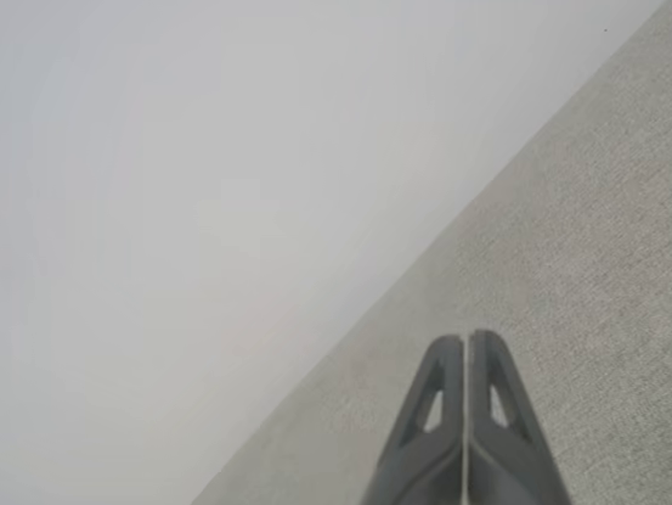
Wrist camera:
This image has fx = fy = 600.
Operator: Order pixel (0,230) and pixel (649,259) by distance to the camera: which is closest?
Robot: pixel (649,259)
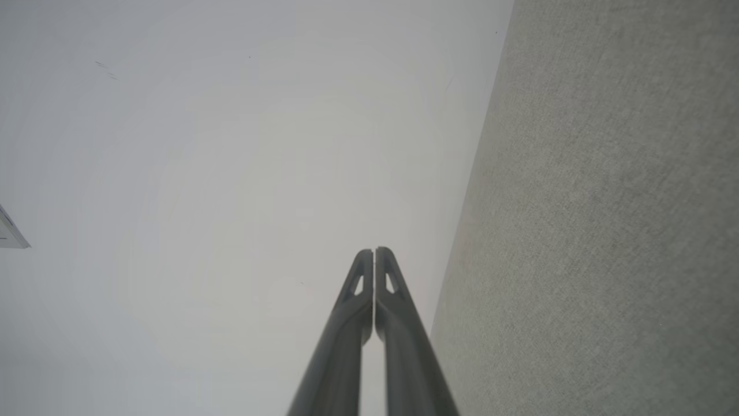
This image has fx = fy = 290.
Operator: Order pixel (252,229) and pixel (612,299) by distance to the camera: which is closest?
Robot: pixel (612,299)
